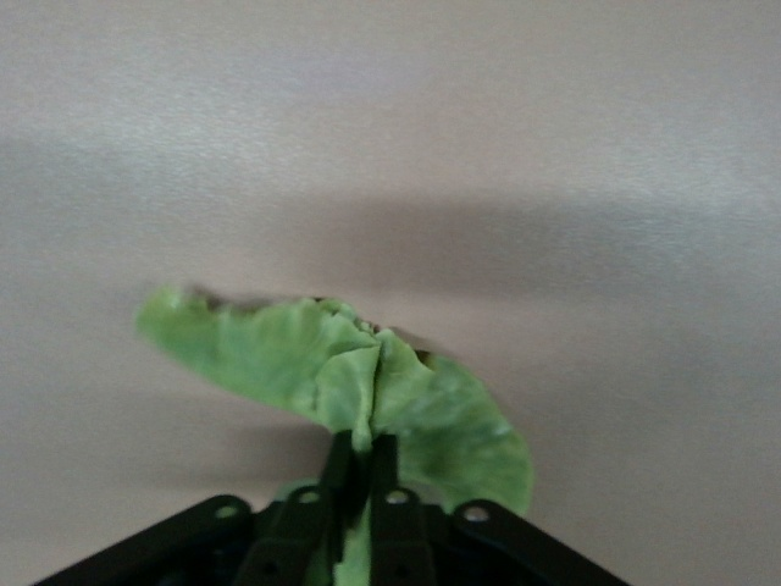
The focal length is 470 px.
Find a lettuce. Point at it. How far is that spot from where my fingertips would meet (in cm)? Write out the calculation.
Where the fingertips would meet: at (364, 477), depth ≈ 16.4 cm
Lettuce: at (305, 357), depth ≈ 15.0 cm
Forward = object depth - fingertip depth = 15.0 - 16.4 = -1.4 cm
Right of the fingertips ≈ -1.8 cm
Down from the fingertips ≈ -4.4 cm
Straight-line distance = √(forward² + right² + down²) = √((-1.4)² + (-1.8)² + (-4.4)²) = 5.0 cm
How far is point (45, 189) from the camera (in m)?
0.14
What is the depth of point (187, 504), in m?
0.17
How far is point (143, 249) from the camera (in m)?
0.15
